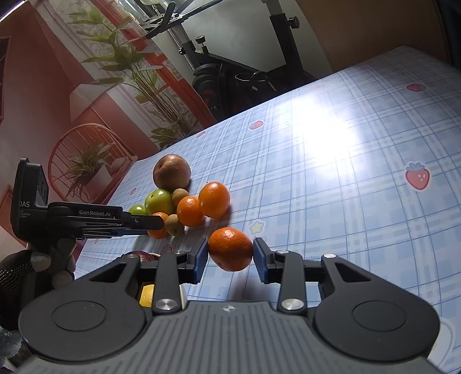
Hey, how wide's the small orange at pixel [213, 196]?
a. 7.9 cm b. 1.7 cm c. 3.7 cm d. 16.8 cm
c
Please tell me the depth of the small orange at pixel [213, 196] as seen from the camera.
a. 42.5 cm b. 13.6 cm c. 75.0 cm d. 24.0 cm
d
